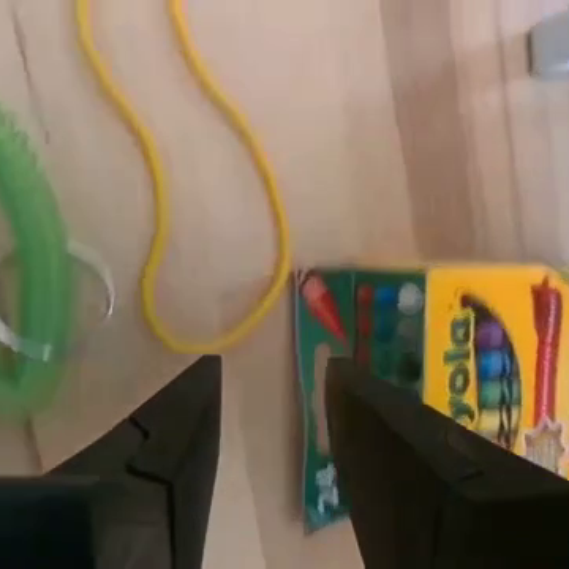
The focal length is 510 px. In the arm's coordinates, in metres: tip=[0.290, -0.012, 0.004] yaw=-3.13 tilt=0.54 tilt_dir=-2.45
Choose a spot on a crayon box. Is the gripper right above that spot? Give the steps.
Crayon box: at (476, 384)
Going straight down, the gripper lands at: (245, 361)
Offset right in the image ≈ 0.049 m
Offset up in the image ≈ -0.006 m
Image right, in the arm's axes = (cos(yaw), sin(yaw)) = (cos(-3.13), sin(-3.13)) = (-1.000, -0.012)
Image up, in the arm's axes = (-sin(yaw), cos(yaw)) = (0.012, -1.000)
Move = offset right × image right + offset up × image up = 0.049 × (-1.000, -0.012) + (-0.006) × (0.012, -1.000) = (-0.049, 0.005) m
Goal = tip + move = (0.290, -0.012) + (-0.049, 0.005) = (0.241, -0.007) m
Length of the move = √((-0.049)² + 0.005²) = 0.049 m
Lined up (within 0.02 m)? 0.049 ≥ 0.02, so no
